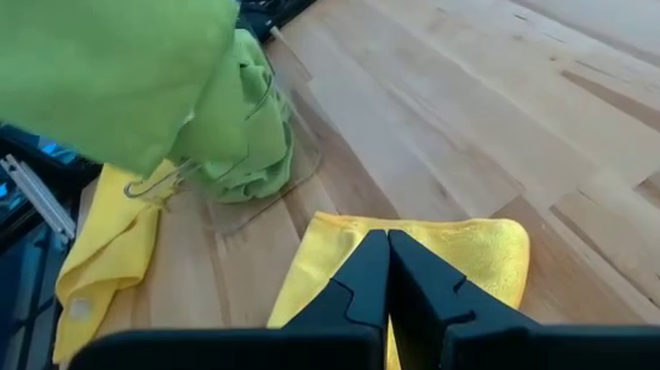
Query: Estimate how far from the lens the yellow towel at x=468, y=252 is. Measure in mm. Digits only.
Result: 268
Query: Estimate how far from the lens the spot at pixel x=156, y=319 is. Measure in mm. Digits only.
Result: 414
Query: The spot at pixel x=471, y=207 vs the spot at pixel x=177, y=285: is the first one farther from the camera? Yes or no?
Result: No
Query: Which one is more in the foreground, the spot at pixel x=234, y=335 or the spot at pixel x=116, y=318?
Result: spot at pixel x=234, y=335
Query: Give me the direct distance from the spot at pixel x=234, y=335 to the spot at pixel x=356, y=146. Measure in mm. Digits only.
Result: 366
